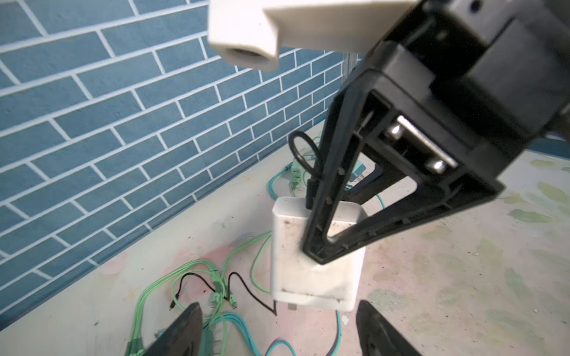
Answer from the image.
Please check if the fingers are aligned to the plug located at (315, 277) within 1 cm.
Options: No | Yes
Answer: No
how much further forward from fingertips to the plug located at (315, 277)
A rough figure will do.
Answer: 2 cm.
